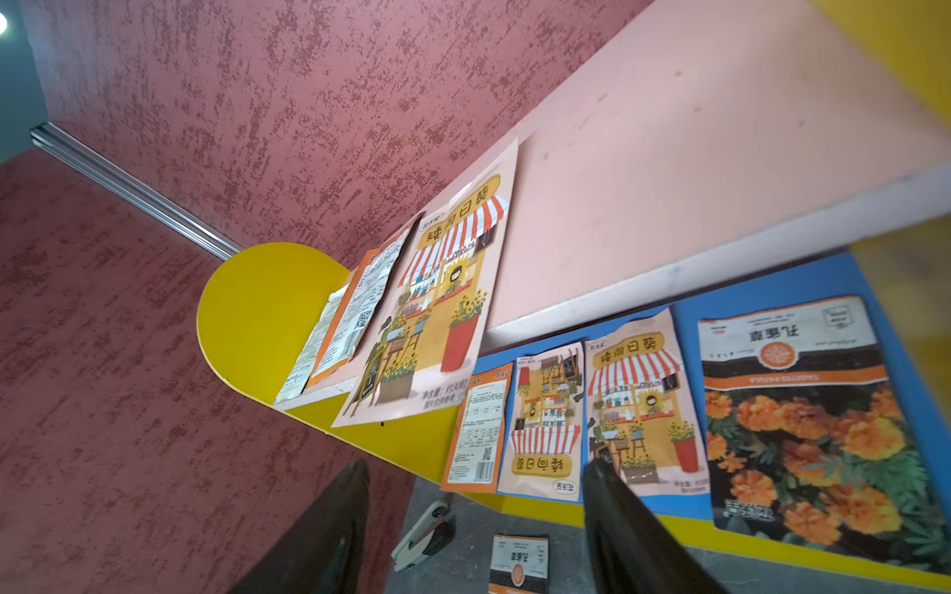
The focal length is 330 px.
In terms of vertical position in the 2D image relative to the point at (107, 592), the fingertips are further up.
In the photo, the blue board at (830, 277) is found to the right of the gripper.
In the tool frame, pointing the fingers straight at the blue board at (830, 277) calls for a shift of 30.4 cm to the right and 2.9 cm down.
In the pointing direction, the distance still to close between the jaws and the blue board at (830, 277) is 19.6 cm.
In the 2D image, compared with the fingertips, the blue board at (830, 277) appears higher.
